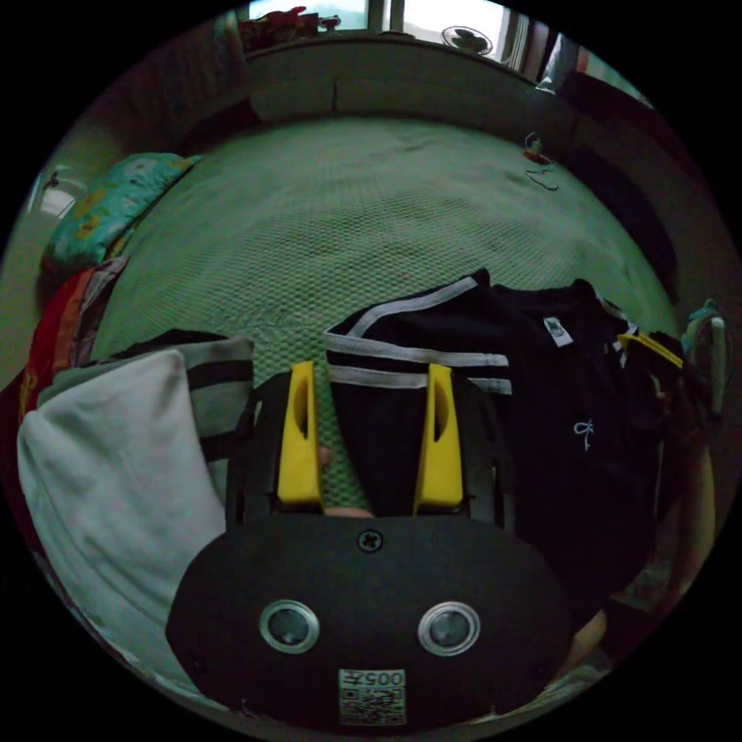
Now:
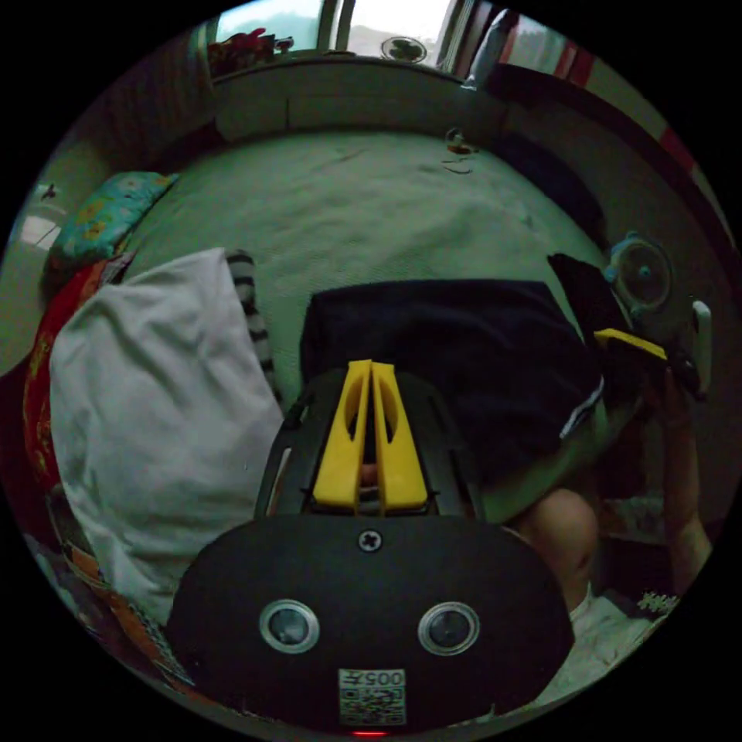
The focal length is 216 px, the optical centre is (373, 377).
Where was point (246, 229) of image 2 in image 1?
[267, 235]
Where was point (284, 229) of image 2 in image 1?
[324, 242]
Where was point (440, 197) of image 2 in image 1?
[537, 219]
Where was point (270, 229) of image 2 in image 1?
[302, 238]
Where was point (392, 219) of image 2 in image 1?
[489, 245]
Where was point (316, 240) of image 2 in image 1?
[378, 270]
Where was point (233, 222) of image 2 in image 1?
[251, 221]
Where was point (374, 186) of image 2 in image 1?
[456, 189]
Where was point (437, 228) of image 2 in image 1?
[546, 270]
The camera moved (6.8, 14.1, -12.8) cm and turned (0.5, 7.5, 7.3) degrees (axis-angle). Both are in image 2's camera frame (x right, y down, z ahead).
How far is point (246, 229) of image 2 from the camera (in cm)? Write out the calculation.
Match in image 1: (267, 235)
Lens distortion: too large to triangulate
Estimated depth ≈ 35.2 cm
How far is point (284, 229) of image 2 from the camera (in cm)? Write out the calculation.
Match in image 1: (324, 242)
Lens distortion: too large to triangulate
Estimated depth ≈ 35.6 cm
